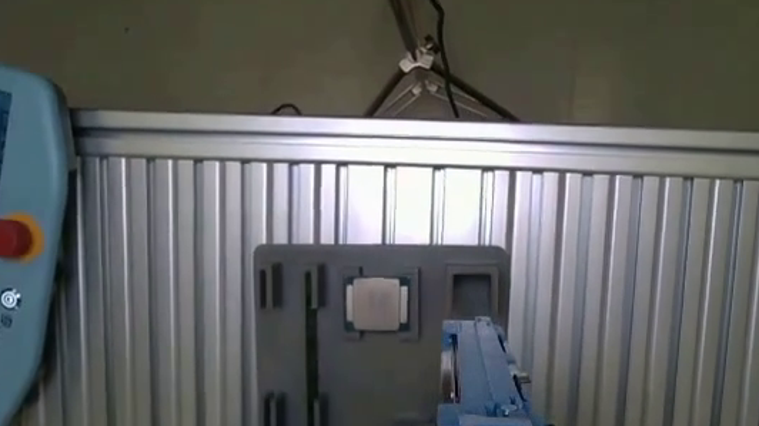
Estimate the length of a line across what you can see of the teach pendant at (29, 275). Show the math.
Physical span ≈ 25.0 cm
Opposite edges: (29, 73), (29, 391)
Span in the image = 391 - 73 = 318 px
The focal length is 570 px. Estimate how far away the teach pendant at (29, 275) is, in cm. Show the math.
Distance from the camera = focal length * physical span / span in the image = 570 * 25.0 / 318 = 44.8 cm
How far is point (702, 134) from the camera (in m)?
0.440
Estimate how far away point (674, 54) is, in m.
1.205
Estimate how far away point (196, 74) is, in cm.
128.2
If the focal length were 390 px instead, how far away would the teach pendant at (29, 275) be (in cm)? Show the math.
Distance from the camera = focal length * physical span / span in the image = 390 * 25.0 / 318 = 30.7 cm
